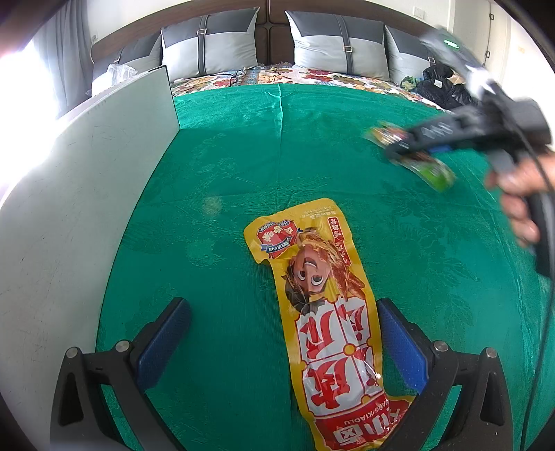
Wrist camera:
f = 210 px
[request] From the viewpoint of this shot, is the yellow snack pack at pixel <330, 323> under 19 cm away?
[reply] yes
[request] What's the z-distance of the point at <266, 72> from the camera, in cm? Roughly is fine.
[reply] 75 cm
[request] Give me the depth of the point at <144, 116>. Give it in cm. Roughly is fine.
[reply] 15 cm
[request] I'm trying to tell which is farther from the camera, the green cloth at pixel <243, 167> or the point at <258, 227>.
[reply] the green cloth at pixel <243, 167>
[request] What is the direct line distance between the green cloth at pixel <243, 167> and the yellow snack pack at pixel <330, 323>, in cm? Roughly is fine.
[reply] 15 cm
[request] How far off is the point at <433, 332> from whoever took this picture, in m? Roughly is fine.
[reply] 0.10 m
